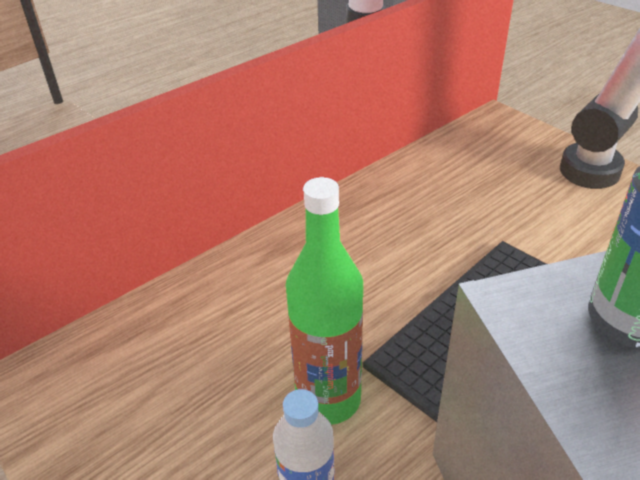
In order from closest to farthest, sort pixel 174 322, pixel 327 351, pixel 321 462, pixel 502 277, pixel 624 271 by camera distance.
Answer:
1. pixel 624 271
2. pixel 502 277
3. pixel 321 462
4. pixel 327 351
5. pixel 174 322

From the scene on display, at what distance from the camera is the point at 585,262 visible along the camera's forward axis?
0.54 metres

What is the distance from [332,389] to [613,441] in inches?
12.60

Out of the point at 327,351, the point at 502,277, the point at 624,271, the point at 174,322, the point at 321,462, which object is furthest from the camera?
the point at 174,322

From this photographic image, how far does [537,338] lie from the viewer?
1.573 ft

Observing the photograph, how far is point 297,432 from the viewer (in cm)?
56.0

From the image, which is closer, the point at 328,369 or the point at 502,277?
the point at 502,277

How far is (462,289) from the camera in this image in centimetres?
51.9

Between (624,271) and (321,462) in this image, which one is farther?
(321,462)

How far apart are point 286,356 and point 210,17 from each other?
308.2 cm

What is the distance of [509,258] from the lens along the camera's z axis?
0.89 metres

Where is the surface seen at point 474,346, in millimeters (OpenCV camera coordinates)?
(124, 85, 519)

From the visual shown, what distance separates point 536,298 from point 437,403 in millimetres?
254

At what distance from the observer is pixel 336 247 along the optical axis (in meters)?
0.59

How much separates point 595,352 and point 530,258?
17.25 inches

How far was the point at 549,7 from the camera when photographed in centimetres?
347.6

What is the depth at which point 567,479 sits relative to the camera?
1.358 ft

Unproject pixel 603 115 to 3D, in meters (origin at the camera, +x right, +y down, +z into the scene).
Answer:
(0.420, -0.184, 0.957)

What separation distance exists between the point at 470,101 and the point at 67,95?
2.23 meters

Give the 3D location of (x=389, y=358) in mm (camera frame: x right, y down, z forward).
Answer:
(83, 141, 770)

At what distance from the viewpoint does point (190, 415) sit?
0.74 meters

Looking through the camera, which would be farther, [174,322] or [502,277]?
[174,322]

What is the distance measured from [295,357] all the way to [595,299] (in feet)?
1.03
